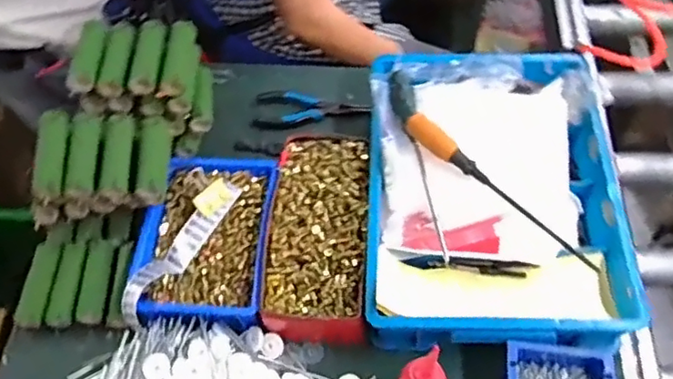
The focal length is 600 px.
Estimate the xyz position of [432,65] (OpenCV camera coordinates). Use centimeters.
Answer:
(12.3, -15.9, 76.3)

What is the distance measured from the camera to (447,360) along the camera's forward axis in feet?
2.140

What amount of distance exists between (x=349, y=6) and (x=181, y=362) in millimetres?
820

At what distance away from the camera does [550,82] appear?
76.9 cm

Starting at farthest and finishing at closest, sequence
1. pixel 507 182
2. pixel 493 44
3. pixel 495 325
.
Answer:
pixel 493 44, pixel 507 182, pixel 495 325

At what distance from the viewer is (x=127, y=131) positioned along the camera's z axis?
0.675m

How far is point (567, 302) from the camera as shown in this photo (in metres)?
0.640

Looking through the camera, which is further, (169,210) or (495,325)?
(169,210)

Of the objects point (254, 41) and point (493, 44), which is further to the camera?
point (493, 44)

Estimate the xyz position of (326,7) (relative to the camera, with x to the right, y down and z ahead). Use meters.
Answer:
(-0.018, -0.307, 1.010)

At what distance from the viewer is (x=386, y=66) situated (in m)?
0.775

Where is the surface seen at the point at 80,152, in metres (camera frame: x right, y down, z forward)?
(-0.280, -0.040, 0.653)

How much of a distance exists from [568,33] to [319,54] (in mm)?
431

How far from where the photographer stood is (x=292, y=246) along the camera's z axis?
678 mm

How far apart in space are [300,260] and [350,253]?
5.7 centimetres

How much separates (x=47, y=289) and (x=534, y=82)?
0.651 metres

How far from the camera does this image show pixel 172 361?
2.070 feet

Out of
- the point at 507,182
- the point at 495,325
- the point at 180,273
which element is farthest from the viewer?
the point at 507,182

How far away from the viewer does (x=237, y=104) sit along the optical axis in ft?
2.773

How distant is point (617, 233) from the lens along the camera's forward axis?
2.103 feet

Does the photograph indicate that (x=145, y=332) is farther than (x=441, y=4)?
No

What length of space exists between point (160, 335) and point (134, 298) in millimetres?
54
